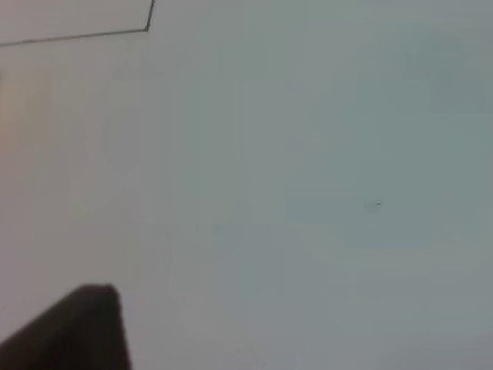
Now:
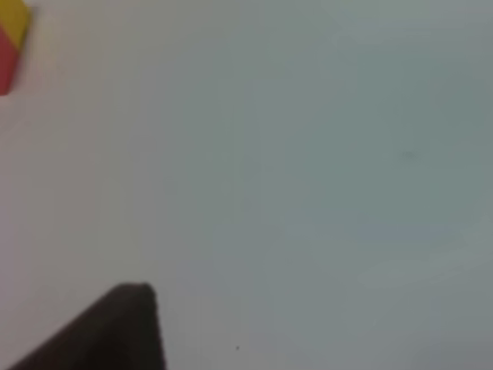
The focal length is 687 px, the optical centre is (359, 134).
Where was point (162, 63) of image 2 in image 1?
[125, 126]
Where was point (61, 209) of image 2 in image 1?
[35, 286]
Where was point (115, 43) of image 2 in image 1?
[77, 107]
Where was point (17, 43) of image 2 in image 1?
out of view
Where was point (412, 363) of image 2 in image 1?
out of view
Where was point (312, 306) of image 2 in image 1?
[290, 367]
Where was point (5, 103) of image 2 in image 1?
out of view
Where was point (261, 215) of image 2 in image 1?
[235, 278]
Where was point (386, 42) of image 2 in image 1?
[345, 91]
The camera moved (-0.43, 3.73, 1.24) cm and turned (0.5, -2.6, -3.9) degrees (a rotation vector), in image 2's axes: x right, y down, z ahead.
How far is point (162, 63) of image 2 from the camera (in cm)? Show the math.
Same point in image 1: (125, 126)
Lens distortion: small
With the camera's turn undone = (125, 126) rotated by (-0.5, 2.6, 3.9) degrees = (160, 117)
Disparity in y = 117 - 63 = 54 px
Pixels from centre = 117 - 134 = -17 px
Depth = (focal length * move down - pixels from centre * move ahead) / disparity = (687 * 3.73 - (-17) * 1.24) / 54 = (2562.51 - (-21.08)) / 54 = 2583.59 / 54 = 47.8 cm
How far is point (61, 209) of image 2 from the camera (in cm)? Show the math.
Same point in image 1: (35, 286)
Lens distortion: small
With the camera's turn undone = (35, 286) rotated by (-0.5, 2.6, 3.9) degrees = (62, 268)
Disparity in y = 268 - 209 = 59 px
Pixels from centre = 268 - 134 = 134 px
Depth = (focal length * move down - pixels from centre * move ahead) / disparity = (687 * 3.73 - 134 * 1.24) / 59 = (2562.51 - 166.16) / 59 = 2396.35 / 59 = 40.6 cm
